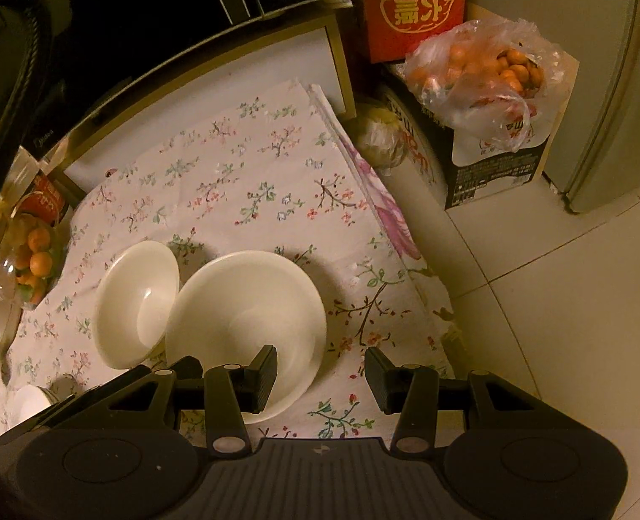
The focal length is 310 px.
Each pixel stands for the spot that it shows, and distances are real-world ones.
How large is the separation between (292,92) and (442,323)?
330mm

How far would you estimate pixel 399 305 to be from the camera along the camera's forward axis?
217 mm

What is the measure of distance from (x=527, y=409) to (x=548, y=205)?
0.686 metres

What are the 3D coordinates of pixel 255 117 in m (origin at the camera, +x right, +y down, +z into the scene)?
(-0.083, -0.185, 0.371)

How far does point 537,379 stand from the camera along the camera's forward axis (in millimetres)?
417

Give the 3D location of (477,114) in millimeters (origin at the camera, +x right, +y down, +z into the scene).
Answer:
(219, -209, 366)

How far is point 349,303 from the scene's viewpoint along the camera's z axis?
22.8 centimetres

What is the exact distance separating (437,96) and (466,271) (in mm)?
315

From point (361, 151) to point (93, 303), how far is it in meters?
0.553

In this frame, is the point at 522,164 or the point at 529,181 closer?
the point at 522,164

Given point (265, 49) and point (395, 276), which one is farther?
point (265, 49)

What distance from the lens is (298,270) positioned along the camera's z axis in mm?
203

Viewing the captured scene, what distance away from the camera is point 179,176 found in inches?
13.80

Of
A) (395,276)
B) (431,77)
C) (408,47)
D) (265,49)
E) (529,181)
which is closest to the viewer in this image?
(395,276)

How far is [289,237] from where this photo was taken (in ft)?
0.886

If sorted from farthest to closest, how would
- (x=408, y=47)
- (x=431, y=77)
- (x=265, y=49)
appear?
(x=408, y=47) > (x=431, y=77) > (x=265, y=49)

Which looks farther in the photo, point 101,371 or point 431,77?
point 431,77

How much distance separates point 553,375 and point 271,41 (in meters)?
0.691

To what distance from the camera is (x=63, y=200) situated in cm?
38.1

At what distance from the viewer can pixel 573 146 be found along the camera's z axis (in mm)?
428

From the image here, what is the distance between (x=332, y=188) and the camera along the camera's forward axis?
10.96 inches

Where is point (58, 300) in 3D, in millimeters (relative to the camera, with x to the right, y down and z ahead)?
(-352, 49, 309)

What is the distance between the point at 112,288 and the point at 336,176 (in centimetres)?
23.9
